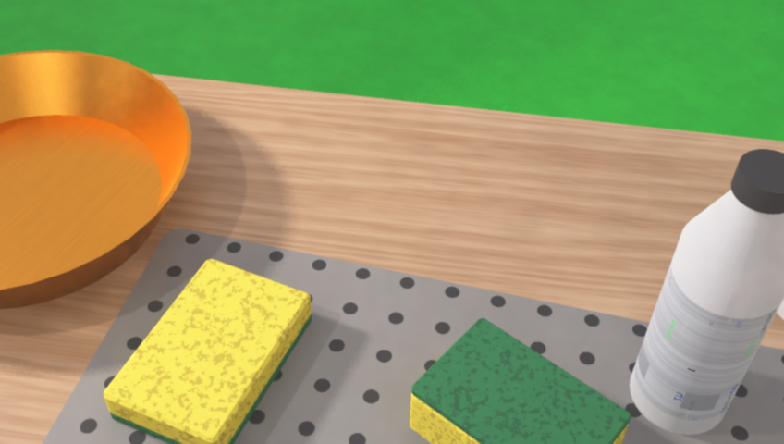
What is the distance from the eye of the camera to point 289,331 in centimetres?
54.7

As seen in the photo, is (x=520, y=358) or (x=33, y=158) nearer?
(x=520, y=358)

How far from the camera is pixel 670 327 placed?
481 millimetres

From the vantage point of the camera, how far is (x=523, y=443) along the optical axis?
0.475 m

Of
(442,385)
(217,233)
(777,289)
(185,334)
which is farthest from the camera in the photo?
(217,233)

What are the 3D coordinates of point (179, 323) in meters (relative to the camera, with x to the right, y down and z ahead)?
(-0.126, 0.060, 0.546)

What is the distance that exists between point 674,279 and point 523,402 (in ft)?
0.336

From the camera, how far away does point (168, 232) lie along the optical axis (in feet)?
2.069

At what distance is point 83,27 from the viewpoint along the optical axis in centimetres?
211.1

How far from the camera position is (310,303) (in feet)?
1.858

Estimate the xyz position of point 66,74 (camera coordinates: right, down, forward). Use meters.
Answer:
(-0.249, -0.113, 0.702)

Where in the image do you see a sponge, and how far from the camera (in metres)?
(210, 357), 0.529 metres

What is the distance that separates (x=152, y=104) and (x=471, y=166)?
241 millimetres

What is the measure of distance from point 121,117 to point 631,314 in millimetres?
401

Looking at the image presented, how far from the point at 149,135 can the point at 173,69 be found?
138.0 cm

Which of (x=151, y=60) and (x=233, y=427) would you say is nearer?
(x=233, y=427)

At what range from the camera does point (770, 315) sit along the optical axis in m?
0.456

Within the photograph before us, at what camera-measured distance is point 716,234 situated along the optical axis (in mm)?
436
